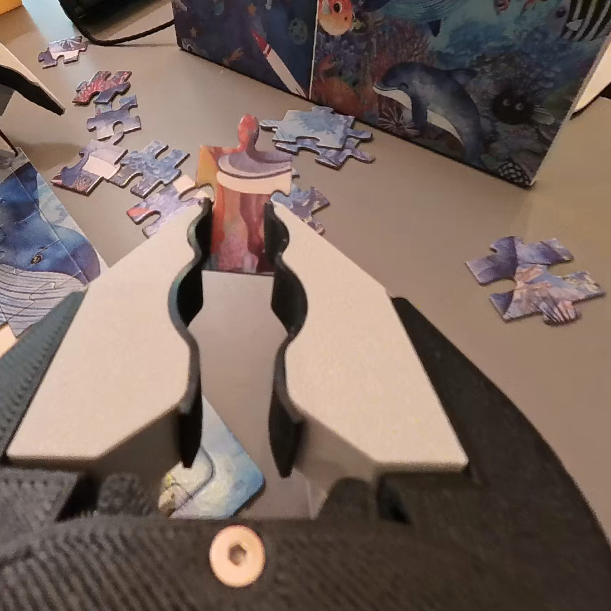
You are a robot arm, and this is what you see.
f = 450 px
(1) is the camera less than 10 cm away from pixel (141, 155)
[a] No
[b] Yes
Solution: [a]
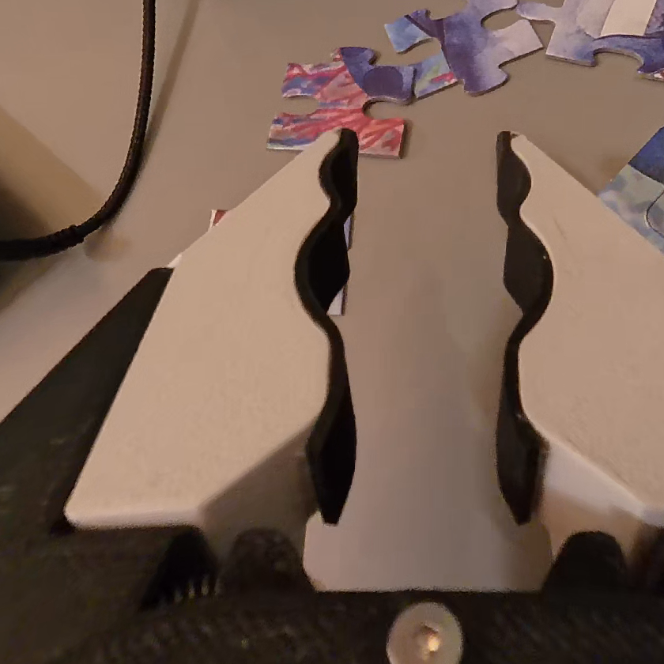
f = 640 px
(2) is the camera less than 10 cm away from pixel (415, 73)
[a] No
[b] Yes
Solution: [a]
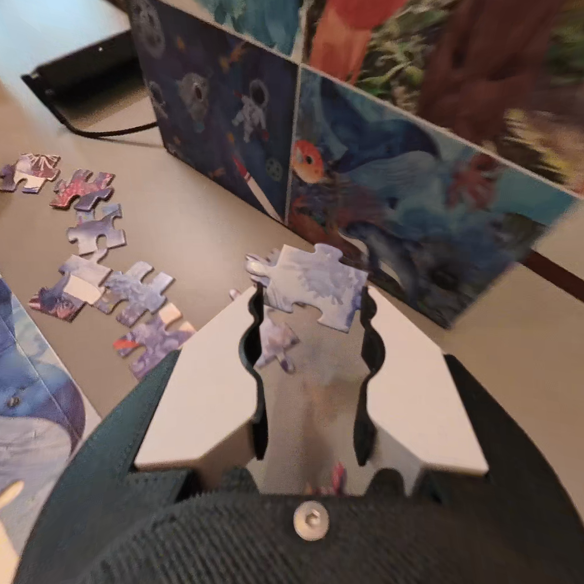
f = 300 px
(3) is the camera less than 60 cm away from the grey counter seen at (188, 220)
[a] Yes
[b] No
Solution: [a]
